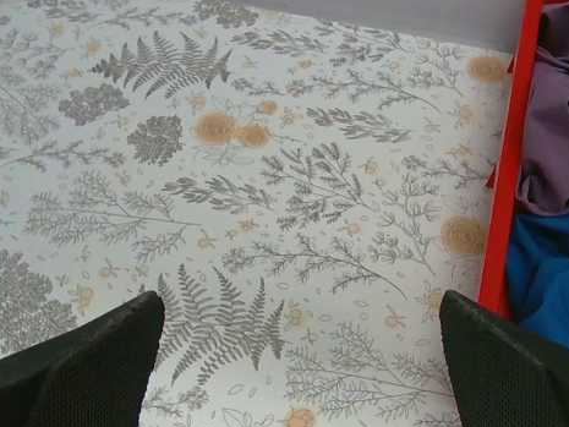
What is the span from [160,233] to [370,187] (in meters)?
0.20

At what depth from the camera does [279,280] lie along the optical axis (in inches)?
16.09

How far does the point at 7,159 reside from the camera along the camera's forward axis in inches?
19.39

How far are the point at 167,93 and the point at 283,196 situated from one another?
0.593 feet

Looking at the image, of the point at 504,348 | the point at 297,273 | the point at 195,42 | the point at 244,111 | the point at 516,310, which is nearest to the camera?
the point at 504,348

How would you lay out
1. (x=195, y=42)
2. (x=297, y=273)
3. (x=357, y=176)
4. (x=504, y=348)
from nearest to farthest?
1. (x=504, y=348)
2. (x=297, y=273)
3. (x=357, y=176)
4. (x=195, y=42)

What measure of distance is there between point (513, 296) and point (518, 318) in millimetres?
26

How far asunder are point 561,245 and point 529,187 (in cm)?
5.7

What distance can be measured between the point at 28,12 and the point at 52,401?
64.0 centimetres

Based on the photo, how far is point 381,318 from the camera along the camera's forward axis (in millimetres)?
386

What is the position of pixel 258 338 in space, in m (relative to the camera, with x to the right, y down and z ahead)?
(-0.021, 0.101, 0.386)

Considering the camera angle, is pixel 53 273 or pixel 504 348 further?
pixel 53 273

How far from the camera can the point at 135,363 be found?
0.409 feet

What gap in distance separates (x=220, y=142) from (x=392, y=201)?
0.584ft

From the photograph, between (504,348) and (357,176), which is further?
(357,176)

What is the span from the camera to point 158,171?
0.47 metres

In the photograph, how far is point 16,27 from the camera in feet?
1.93

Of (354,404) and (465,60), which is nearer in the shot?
(354,404)

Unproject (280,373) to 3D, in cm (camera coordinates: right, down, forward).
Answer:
(-0.3, 12.6, 37.1)

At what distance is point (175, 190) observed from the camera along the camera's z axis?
1.511 ft

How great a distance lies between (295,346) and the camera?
14.96 inches

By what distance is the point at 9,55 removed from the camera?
56.6 cm

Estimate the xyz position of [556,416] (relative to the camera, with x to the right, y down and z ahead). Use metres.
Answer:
(0.046, 0.034, 0.076)
